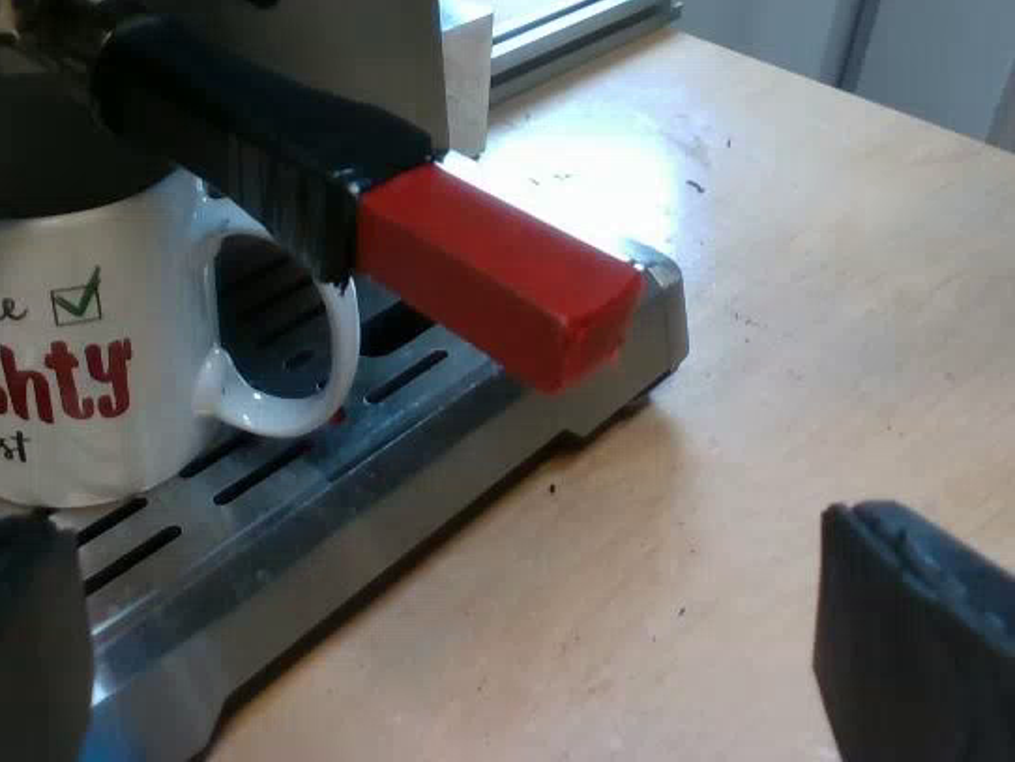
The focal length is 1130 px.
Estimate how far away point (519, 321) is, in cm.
17.4
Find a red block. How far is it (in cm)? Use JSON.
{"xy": [542, 302], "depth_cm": 17.2}
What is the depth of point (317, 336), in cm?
38.3
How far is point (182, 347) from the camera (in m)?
0.302
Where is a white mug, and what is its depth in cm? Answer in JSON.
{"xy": [51, 251], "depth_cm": 26.4}
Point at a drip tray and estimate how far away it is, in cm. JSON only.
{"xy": [214, 570], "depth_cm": 30.4}
